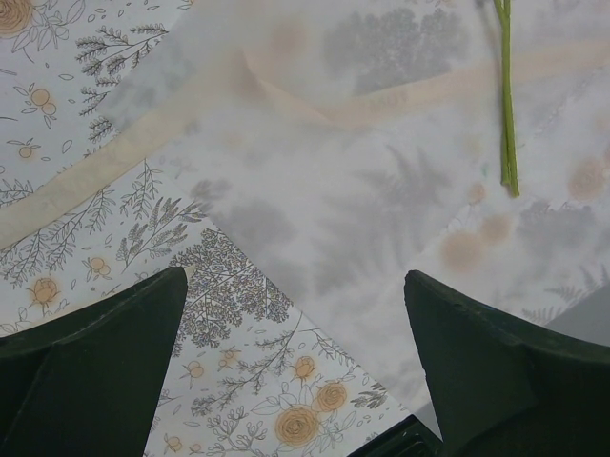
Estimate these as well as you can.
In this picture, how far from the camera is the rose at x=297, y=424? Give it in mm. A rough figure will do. about 336 mm
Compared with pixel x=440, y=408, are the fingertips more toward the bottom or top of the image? top
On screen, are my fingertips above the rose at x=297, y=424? yes
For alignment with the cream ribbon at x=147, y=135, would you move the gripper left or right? left
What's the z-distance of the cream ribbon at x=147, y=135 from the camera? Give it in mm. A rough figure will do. about 289 mm
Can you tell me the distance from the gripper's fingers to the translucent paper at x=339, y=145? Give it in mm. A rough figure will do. about 191 mm
